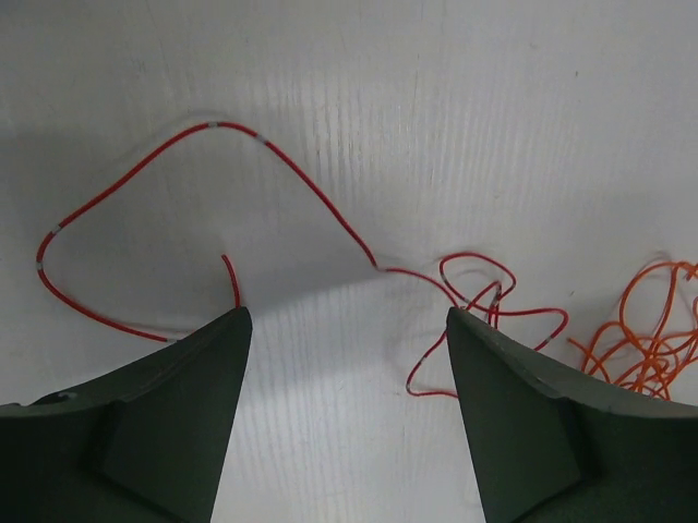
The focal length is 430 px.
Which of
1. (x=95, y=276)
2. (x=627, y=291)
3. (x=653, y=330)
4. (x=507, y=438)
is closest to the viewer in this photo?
(x=507, y=438)

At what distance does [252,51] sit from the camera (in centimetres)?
12.5

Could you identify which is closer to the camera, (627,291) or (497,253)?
(497,253)

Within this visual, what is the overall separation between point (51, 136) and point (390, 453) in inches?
7.30

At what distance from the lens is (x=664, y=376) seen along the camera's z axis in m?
0.263

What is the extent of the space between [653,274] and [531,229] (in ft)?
0.310

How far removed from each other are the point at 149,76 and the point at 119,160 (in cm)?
2.5

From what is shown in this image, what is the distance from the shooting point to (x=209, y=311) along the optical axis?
149mm

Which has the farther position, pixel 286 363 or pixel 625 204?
pixel 625 204

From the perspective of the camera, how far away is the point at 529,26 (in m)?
0.152

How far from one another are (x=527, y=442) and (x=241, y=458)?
13.1 centimetres

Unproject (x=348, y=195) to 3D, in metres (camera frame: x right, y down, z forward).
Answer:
(-0.001, -0.026, 0.151)

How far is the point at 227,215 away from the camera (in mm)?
139

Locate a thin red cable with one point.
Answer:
(300, 172)

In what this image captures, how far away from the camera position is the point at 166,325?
5.73 inches

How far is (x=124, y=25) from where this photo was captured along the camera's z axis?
0.112 m

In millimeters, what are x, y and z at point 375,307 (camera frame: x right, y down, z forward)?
(10, 16, 173)

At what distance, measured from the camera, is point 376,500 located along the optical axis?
0.216 m
